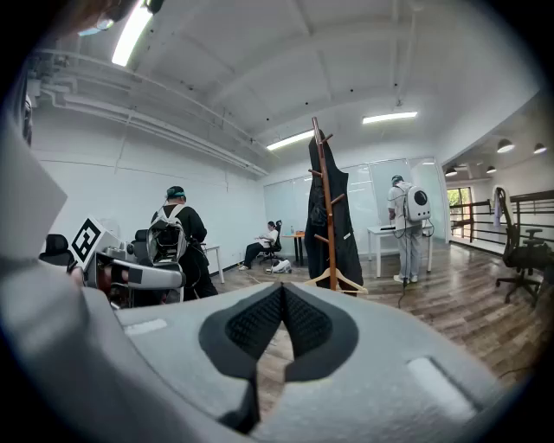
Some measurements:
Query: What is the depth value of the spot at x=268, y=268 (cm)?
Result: Looks like 309.6 centimetres.
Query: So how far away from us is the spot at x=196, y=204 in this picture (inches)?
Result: 104.8 inches, roughly.
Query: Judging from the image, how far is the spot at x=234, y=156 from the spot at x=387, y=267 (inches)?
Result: Just about 168.1 inches.
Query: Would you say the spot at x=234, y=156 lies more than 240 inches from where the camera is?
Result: No.
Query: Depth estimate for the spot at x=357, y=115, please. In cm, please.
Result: 257.3 centimetres, roughly.
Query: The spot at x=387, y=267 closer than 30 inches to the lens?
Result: No.
